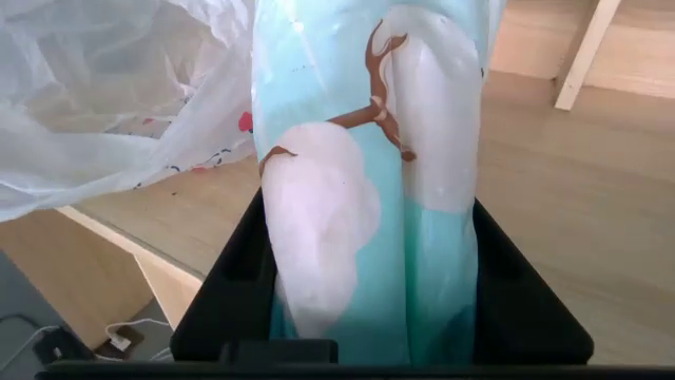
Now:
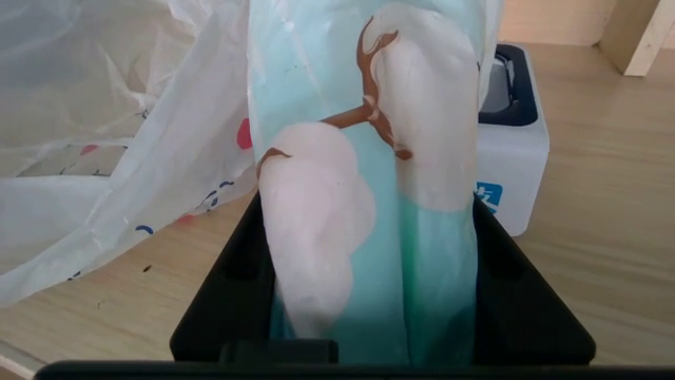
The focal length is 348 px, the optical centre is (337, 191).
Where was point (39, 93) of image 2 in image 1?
[119, 79]
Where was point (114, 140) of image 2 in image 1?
[164, 117]
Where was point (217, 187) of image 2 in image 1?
[220, 151]
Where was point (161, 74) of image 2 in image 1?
[202, 72]
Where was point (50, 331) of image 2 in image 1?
[118, 219]
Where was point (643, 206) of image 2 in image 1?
[494, 196]
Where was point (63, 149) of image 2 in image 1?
[131, 119]
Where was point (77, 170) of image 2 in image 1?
[139, 133]
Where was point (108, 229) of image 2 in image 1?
[156, 162]
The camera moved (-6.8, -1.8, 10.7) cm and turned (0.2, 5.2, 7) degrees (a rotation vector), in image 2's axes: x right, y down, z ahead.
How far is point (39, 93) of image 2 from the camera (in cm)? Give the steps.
Same point in image 1: (119, 79)
Lens distortion: small
Corrected for the turn = (119, 79) rotated by (-0.2, -5.2, -7) degrees = (59, 104)
Shift in x = 59 - 39 = 20 px
Pixels from centre = 59 - 337 = -278 px
Depth = (focal length * move right - pixels from centre * move ahead) / shift = (348 * (-6.8) - (-278) * 10.7) / 20 = (-2366.4 - (-2974.6)) / 20 = 608.2 / 20 = 30.4 cm
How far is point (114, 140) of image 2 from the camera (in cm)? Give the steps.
Same point in image 1: (164, 117)
Lens distortion: small
Corrected for the turn = (164, 117) rotated by (-0.2, -5.2, -7) degrees = (115, 139)
Shift in x = 115 - 114 = 1 px, too small to triangulate
Depth by eye: about 27.1 cm
